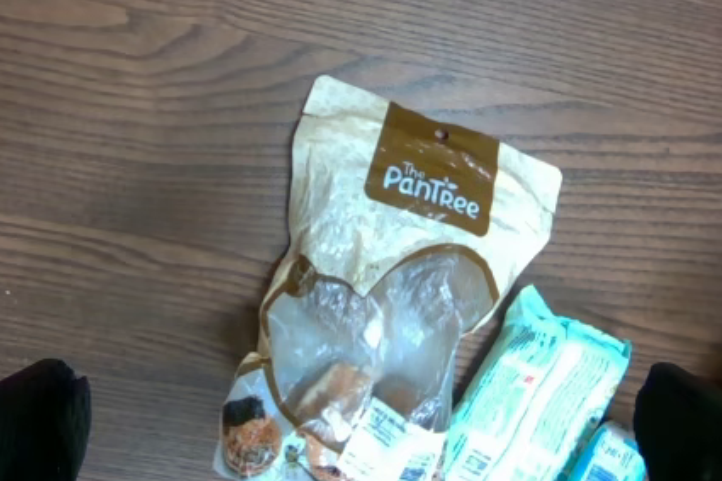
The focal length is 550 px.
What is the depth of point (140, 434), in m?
0.308
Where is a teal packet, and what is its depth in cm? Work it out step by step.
Location: (541, 390)
Endpoints: (474, 380), (587, 439)
Size in the image = √((587 - 474)² + (439 - 380)²) = 127 px
Physical size ≈ 7.2 cm
Depth = focal length · physical size / size in the image = 550 · 7.2 / 127 = 31.2 cm
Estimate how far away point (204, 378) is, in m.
0.310
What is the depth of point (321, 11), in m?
0.313
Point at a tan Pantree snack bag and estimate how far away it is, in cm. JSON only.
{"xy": [423, 203], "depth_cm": 28.5}
